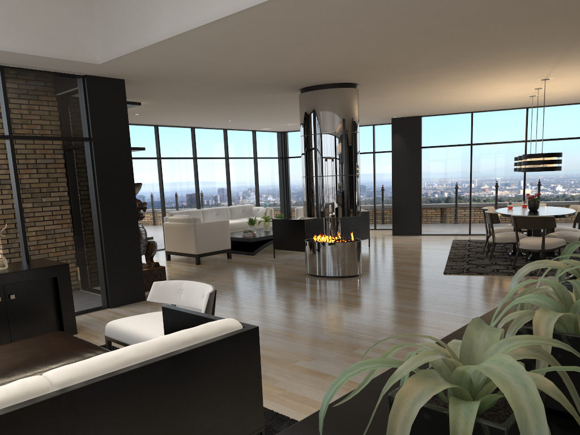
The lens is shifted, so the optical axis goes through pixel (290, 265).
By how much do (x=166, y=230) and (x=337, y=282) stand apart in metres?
3.99

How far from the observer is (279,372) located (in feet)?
12.8

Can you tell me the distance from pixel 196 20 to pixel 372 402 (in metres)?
3.98

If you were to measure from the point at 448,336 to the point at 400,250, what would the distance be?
866 centimetres

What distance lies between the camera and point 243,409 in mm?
2538

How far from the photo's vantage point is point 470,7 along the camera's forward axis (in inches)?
154

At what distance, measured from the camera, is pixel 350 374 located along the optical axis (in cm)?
64

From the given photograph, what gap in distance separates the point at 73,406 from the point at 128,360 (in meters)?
0.28

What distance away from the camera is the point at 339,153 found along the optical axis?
702 centimetres

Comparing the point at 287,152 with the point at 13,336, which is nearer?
the point at 13,336

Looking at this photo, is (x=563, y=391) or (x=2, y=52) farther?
(x=2, y=52)

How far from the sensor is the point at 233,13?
381 cm

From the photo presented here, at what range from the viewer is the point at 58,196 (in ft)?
18.5

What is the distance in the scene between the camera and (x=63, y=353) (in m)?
3.11

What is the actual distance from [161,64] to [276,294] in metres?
3.02

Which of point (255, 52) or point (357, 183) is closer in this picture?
point (255, 52)

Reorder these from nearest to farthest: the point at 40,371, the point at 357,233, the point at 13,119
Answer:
the point at 40,371, the point at 13,119, the point at 357,233

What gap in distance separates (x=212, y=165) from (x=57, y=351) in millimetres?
9522

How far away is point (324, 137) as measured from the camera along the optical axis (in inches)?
277

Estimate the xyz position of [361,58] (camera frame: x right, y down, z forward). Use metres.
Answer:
(0.77, -2.26, 5.44)

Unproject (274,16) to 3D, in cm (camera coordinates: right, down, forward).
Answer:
(-12, -195, 392)

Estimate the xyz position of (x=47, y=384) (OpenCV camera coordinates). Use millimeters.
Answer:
(-902, 443, 1863)

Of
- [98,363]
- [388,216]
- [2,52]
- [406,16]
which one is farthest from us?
[388,216]
